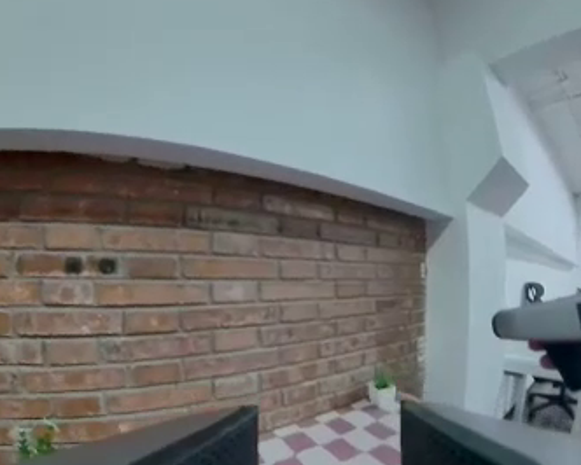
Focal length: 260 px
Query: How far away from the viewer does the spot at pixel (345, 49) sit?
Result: It's about 0.763 meters away.
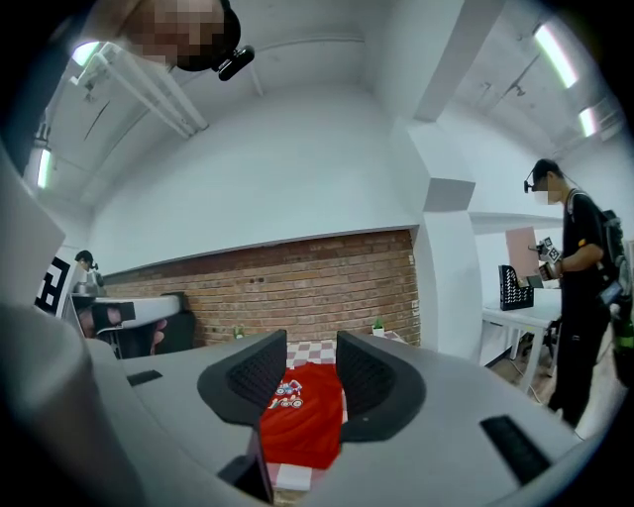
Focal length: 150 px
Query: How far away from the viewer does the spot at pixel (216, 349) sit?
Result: It's about 0.069 meters away.
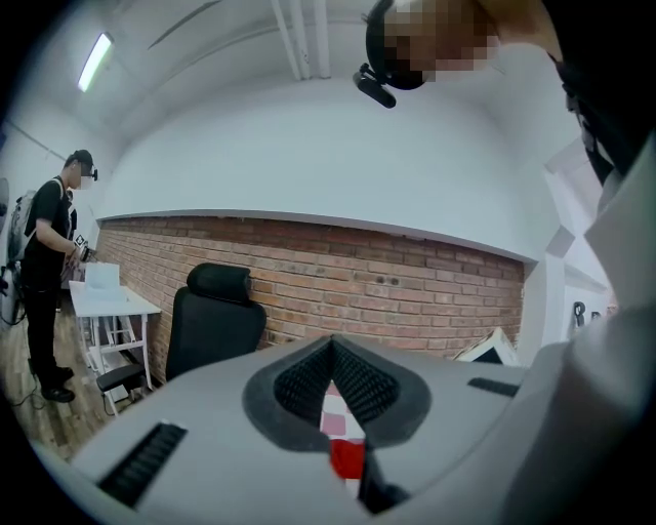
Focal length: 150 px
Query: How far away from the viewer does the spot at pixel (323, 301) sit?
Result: It's about 0.709 meters away.
